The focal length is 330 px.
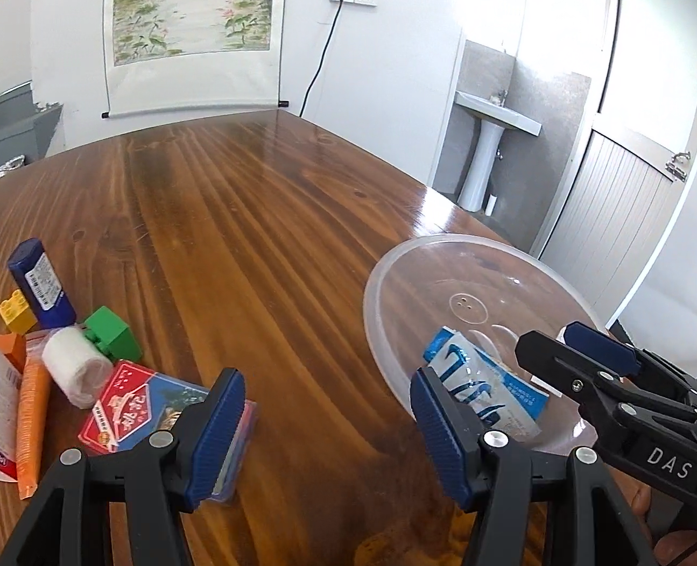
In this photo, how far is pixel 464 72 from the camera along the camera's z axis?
1.773 metres

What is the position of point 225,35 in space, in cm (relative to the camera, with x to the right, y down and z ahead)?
(-42.2, -89.5, 87.9)

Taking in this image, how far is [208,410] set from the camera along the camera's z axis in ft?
0.271

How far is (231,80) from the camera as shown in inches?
39.53

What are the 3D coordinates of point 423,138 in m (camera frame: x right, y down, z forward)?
(0.312, -0.590, 1.238)

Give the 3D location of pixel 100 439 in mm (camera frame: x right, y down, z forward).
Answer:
(-128, 83, 122)

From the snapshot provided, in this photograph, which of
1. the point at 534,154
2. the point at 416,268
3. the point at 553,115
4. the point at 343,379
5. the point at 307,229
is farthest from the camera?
the point at 534,154

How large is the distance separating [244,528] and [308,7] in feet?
4.306

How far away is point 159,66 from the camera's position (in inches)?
35.60

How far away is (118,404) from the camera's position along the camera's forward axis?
0.140 m

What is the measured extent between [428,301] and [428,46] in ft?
3.853

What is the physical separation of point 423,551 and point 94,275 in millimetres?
328

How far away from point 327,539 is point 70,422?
17.0cm

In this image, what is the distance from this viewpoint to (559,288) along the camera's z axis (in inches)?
10.89

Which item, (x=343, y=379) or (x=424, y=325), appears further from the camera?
(x=424, y=325)

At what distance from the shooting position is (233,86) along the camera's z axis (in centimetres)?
101.8

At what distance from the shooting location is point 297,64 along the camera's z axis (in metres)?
0.998

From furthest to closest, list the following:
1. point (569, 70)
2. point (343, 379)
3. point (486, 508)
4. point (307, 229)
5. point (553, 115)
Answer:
point (553, 115) → point (569, 70) → point (307, 229) → point (343, 379) → point (486, 508)

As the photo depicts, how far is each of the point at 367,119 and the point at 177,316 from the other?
3.835 ft

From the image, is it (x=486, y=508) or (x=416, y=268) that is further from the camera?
(x=416, y=268)

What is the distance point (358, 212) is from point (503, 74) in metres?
2.222

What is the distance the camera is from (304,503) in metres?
0.143

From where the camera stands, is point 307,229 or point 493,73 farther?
point 493,73
